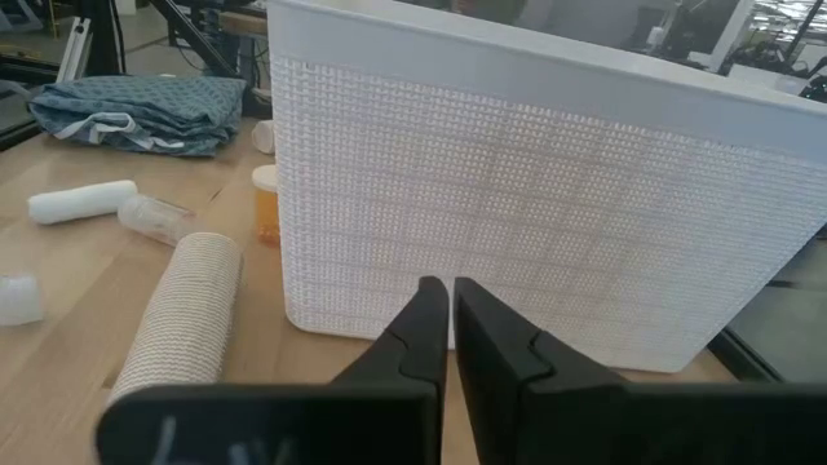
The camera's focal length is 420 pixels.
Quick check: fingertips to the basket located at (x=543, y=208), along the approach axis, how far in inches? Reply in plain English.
Estimated 4.9 inches.
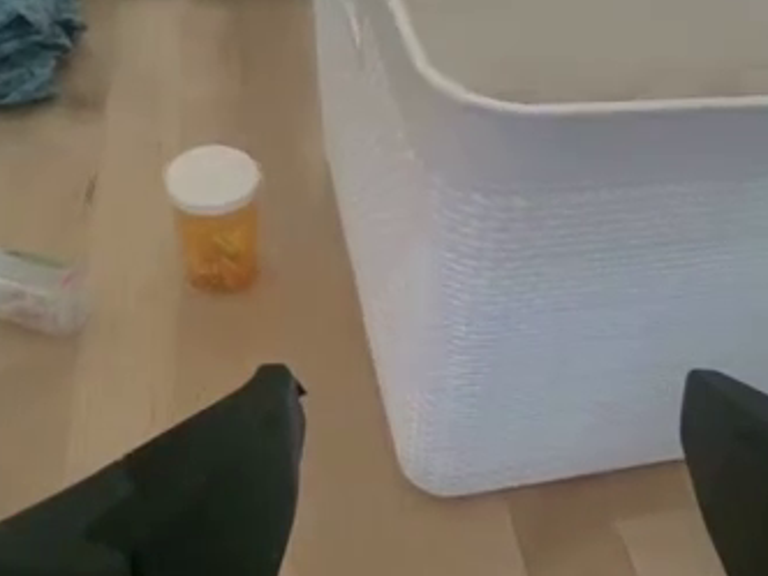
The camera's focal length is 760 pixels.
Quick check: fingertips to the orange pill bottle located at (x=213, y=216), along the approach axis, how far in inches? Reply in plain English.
Estimated 9.6 inches.
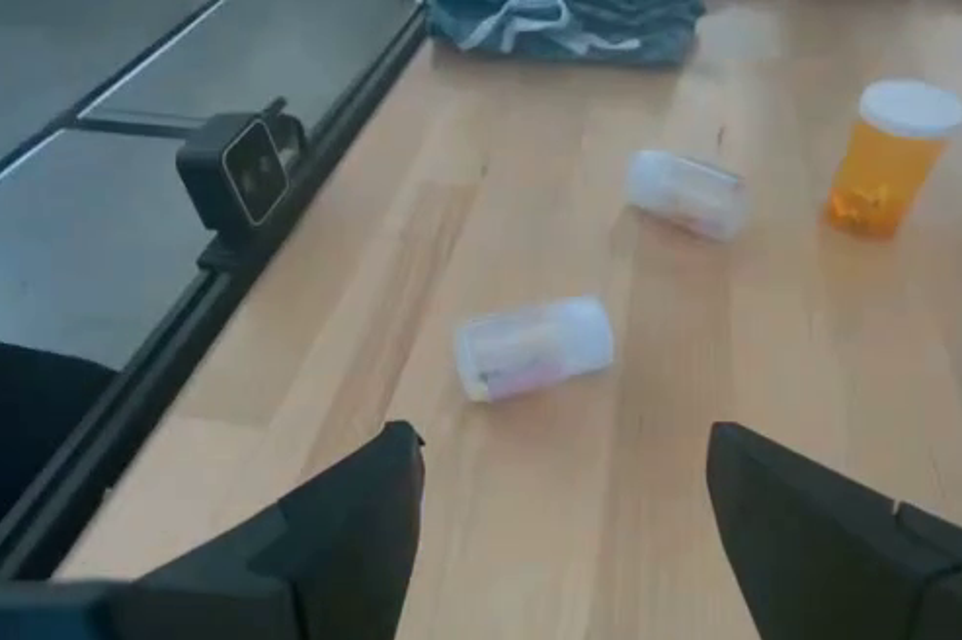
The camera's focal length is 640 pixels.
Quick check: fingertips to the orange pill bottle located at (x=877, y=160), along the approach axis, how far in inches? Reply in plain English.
Estimated 8.5 inches.
